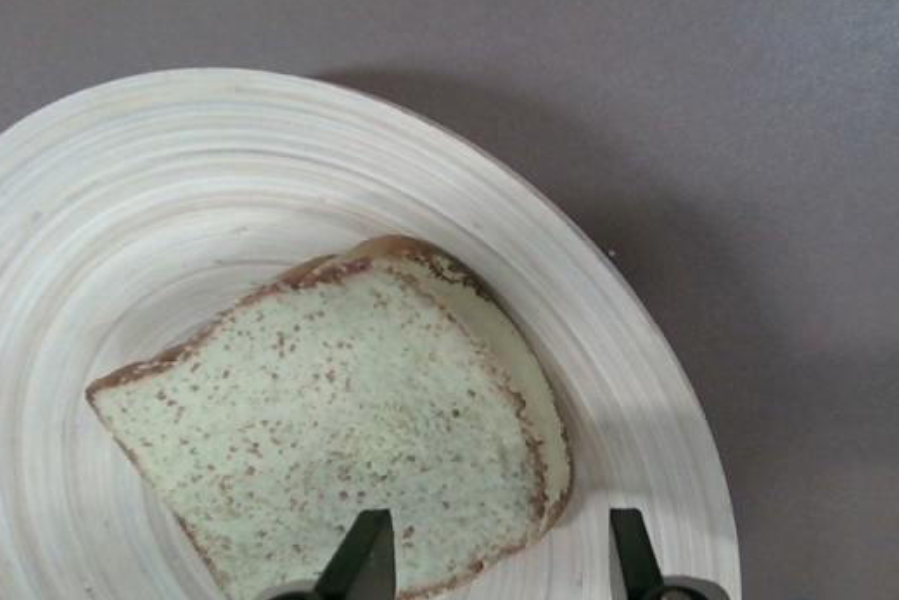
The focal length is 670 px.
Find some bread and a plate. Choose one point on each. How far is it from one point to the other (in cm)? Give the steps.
Bread: at (369, 381), depth ≈ 19.1 cm
Plate: at (149, 196), depth ≈ 20.4 cm
Difference across the image ≈ 9.0 cm
Depth difference = 20.4 - 19.1 = 1.3 cm
Total distance = sqrt(difference across the image^2 + depth difference^2) = sqrt(9.0^2 + 1.3^2) = 9.1 cm
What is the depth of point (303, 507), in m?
0.21
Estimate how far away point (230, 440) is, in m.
0.21
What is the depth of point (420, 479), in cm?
19.6
